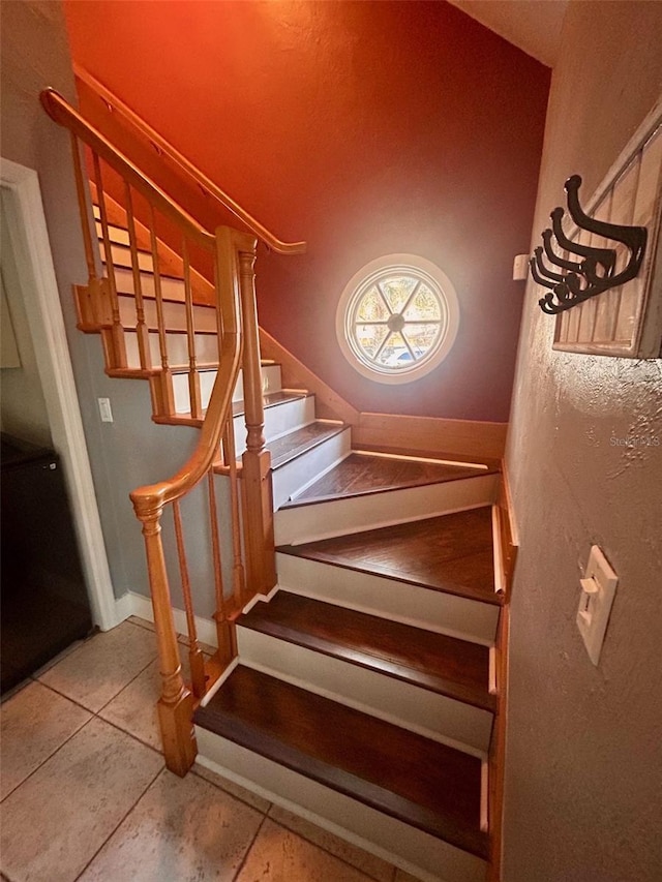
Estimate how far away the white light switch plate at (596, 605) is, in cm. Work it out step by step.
Opposite edges: (593, 545), (596, 665)
True size ~ 14.8 cm
Size in pixels = sqrt((596 - 593)**2 + (665 - 545)**2) = 120 px
Focal length ~ 370 px
Distance = focal length * true size / size in pixels = 370 * 14.8 / 120 = 45.6 cm
